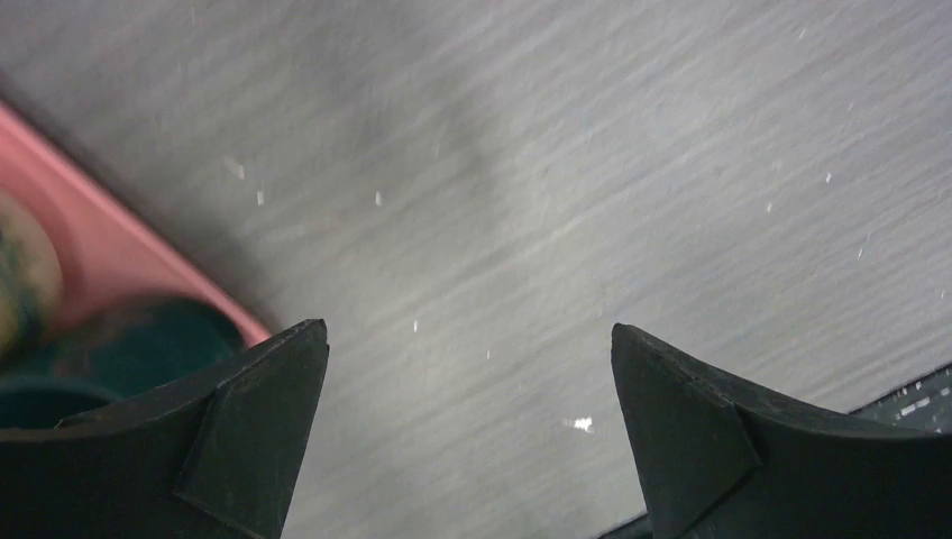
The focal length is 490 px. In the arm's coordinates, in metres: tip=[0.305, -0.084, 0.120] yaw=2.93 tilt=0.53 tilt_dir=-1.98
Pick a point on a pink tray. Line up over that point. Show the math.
Pink tray: at (120, 264)
Going straight down, the gripper lands at: (447, 235)
Gap right in the picture ≈ -0.161 m
Gap up in the picture ≈ -0.009 m
Picture right, in the arm's axes = (cos(yaw), sin(yaw)) = (cos(2.93), sin(2.93)) = (-0.978, 0.210)
Picture up, in the arm's axes = (-sin(yaw), cos(yaw)) = (-0.210, -0.978)
Move = gap right × picture right + gap up × picture up = -0.161 × (-0.978, 0.210) + (-0.009) × (-0.210, -0.978) = (0.159, -0.025) m
Target = tip + move = (0.305, -0.084) + (0.159, -0.025) = (0.464, -0.109) m
Distance to move = √(0.159² + (-0.025)²) = 0.161 m
Lined up before moving (within 0.02 m)? 0.161 ≥ 0.02, so no
